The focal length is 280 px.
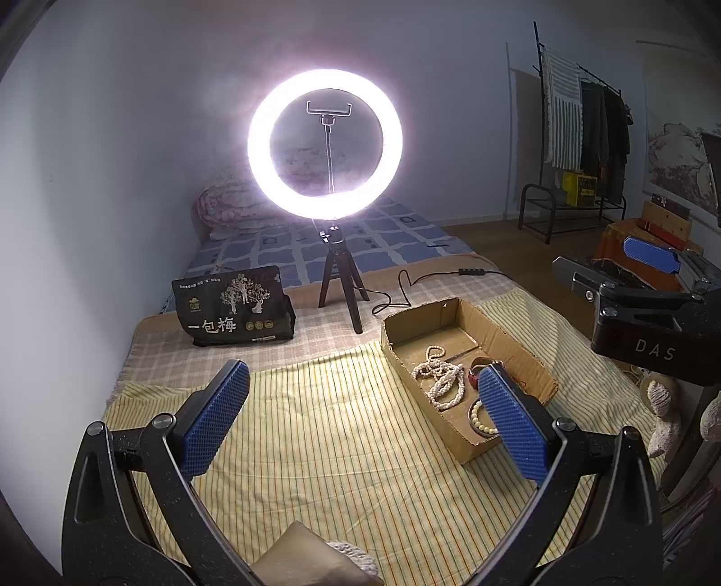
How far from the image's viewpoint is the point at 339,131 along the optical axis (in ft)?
4.990

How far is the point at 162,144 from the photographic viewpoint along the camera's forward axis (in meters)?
0.739

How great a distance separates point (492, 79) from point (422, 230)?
1.626 meters

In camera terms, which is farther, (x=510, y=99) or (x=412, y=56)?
(x=510, y=99)

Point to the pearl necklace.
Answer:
(439, 374)

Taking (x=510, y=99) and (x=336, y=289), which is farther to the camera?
(x=510, y=99)

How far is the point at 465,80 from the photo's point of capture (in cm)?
150.3

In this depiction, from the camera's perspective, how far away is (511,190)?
2.016m

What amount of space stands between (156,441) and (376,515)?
0.961 feet

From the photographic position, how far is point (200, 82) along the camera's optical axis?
1.093 meters

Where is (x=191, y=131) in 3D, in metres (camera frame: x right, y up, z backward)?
(-0.831, 0.745, -1.021)

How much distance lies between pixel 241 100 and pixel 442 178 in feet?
4.746

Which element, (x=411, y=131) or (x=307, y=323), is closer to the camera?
(x=307, y=323)

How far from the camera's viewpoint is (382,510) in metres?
0.240

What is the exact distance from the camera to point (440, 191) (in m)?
1.894

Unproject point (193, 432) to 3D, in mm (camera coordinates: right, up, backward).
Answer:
(-52, -46, -66)

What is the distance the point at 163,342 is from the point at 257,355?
263 millimetres

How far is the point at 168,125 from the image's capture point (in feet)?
2.526
